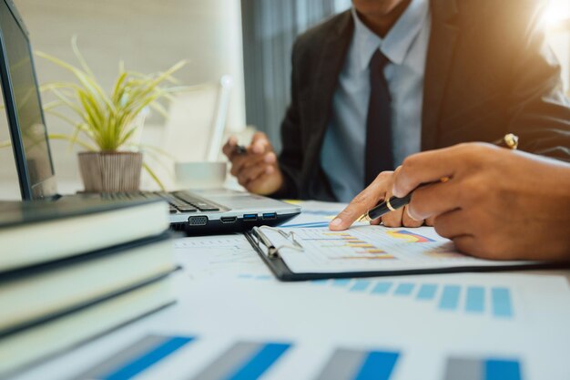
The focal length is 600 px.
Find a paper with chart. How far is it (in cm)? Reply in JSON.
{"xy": [371, 251], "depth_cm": 52.4}
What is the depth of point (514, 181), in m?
0.499
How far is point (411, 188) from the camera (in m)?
0.518
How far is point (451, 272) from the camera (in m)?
0.475
